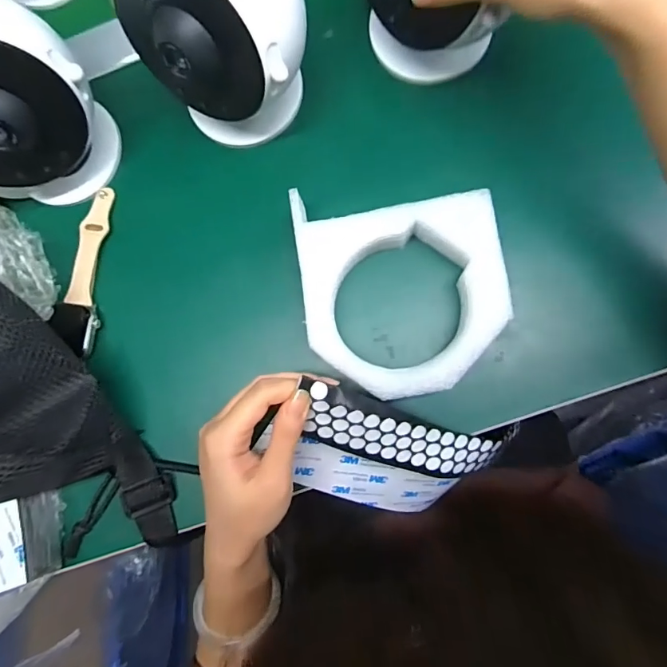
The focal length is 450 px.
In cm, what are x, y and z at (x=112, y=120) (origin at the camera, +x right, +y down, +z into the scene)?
(-16.8, -16.2, 34.3)

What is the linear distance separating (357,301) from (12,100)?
0.237 m

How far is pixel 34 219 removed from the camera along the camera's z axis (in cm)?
35.5

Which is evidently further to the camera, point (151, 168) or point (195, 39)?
point (151, 168)

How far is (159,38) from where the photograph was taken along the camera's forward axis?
252mm

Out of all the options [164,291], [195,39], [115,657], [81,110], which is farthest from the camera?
[115,657]

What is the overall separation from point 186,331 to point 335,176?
167 millimetres

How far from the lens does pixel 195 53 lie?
254 millimetres

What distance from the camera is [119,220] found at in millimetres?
336

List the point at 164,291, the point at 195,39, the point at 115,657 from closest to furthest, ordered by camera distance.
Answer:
1. the point at 195,39
2. the point at 164,291
3. the point at 115,657

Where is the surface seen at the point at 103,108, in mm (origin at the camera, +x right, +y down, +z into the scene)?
(-174, -170, 342)

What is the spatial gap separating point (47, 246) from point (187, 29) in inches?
8.42

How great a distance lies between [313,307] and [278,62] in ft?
0.458

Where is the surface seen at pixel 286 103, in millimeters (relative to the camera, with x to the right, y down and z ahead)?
(-34, -167, 328)

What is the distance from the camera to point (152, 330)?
0.328 metres

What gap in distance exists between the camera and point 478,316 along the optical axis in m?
0.273

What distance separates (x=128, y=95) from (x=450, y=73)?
0.237 metres

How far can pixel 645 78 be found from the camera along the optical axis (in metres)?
0.208

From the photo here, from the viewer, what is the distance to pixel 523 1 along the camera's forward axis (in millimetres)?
213

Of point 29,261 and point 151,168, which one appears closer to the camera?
point 29,261

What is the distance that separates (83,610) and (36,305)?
1178 mm

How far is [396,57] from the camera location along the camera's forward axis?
321 millimetres
